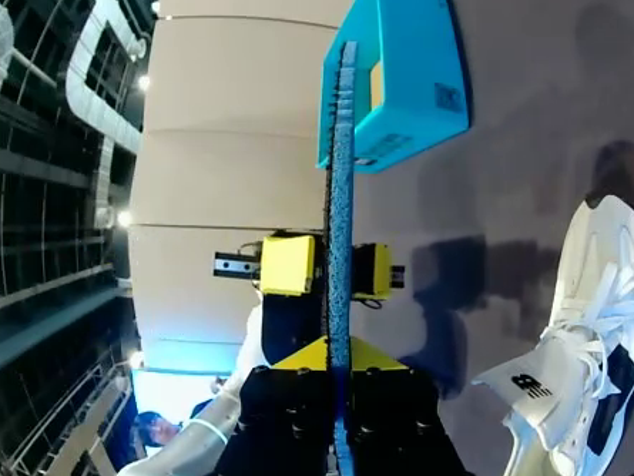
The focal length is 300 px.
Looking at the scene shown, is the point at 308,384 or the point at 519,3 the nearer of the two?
the point at 308,384

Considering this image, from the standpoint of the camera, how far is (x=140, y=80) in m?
4.423

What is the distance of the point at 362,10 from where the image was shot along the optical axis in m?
0.462

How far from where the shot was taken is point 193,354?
75.57 inches

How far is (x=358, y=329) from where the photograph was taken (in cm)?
80.1

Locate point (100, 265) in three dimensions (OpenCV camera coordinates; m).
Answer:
(-4.102, 0.554, 4.566)

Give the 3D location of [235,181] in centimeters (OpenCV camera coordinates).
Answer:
(-52.6, -35.8, 185.8)

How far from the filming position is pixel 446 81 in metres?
0.358

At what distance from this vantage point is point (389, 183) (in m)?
0.635

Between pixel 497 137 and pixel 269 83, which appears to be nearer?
pixel 497 137

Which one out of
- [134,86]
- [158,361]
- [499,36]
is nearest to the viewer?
[499,36]

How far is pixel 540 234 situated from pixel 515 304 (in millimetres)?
89

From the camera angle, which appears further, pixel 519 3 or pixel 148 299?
pixel 148 299

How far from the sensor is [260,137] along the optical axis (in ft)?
6.180

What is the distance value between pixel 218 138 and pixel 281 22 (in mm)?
921

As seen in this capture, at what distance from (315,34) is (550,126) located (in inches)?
78.04

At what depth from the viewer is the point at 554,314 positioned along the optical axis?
0.563ft

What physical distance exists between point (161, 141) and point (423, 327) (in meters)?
1.948

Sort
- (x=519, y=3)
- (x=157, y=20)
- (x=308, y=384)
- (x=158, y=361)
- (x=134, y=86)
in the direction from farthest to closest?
(x=134, y=86), (x=158, y=361), (x=157, y=20), (x=519, y=3), (x=308, y=384)

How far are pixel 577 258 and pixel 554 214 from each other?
9.8 cm

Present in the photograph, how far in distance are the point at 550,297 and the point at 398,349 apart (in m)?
0.380

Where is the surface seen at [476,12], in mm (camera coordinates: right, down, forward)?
(235, -343, 309)

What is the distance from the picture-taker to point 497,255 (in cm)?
32.5
